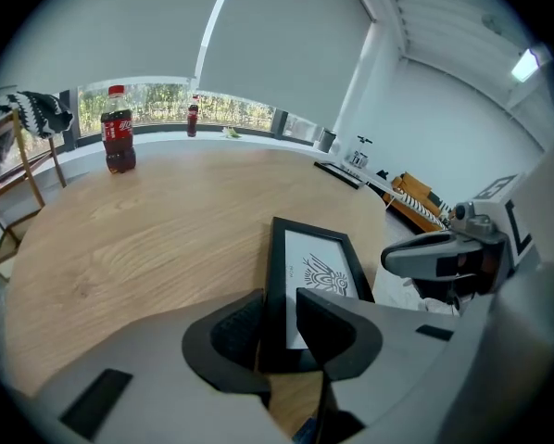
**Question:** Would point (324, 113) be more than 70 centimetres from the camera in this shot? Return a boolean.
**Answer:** True

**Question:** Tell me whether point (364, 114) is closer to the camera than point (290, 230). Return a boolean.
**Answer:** False

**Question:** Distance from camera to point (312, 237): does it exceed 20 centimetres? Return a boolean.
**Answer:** False

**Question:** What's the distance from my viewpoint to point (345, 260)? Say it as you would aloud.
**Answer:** Fifteen centimetres

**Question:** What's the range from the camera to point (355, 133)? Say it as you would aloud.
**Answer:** One hundred eighty-eight centimetres

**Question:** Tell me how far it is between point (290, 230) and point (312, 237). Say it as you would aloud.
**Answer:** Three centimetres

